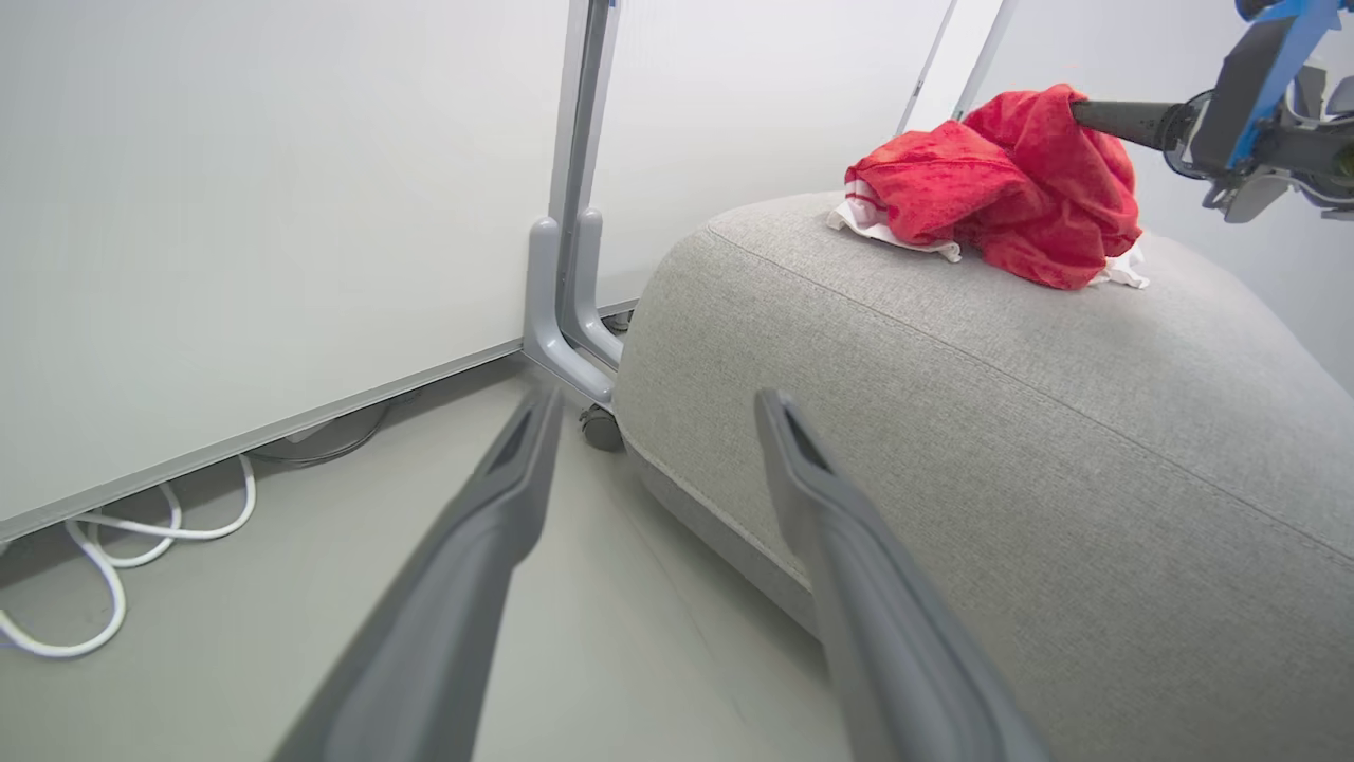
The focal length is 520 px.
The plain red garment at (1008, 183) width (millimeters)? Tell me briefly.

I'd say 157 millimetres.

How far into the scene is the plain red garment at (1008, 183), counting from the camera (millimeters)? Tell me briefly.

I'd say 338 millimetres.

